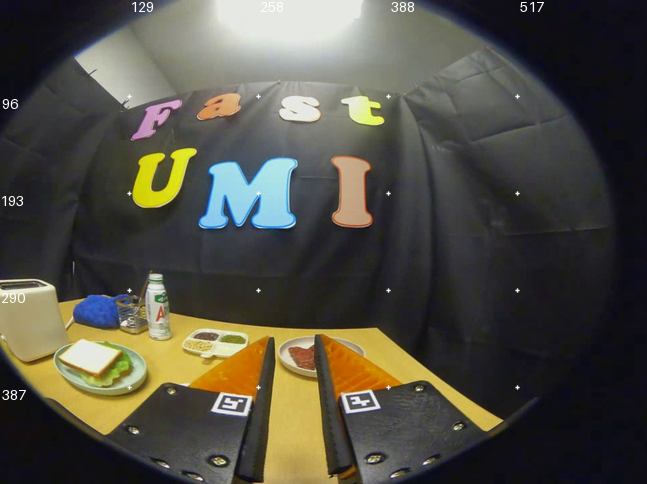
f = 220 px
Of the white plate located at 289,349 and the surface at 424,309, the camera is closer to the white plate located at 289,349.
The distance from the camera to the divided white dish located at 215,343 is 0.431m.
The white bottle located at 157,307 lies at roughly 0.399m from the camera.
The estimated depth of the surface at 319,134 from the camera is 0.778m.
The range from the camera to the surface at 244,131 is 0.750m.
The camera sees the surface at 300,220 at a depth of 0.719m.
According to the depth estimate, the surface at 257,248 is 0.693m from the camera.
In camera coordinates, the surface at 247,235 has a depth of 0.694m.
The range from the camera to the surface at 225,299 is 0.658m.
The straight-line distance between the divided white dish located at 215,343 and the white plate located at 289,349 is 0.183m.
